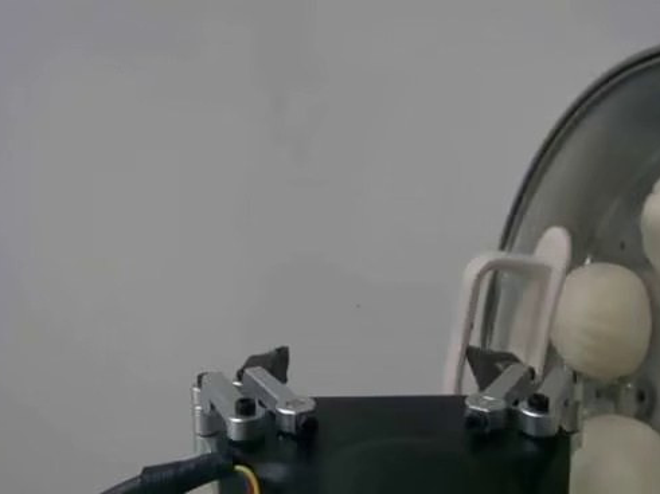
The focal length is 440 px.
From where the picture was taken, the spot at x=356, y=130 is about 527 millimetres away.
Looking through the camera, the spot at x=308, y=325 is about 567 millimetres away.
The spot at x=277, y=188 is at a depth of 547 millimetres.
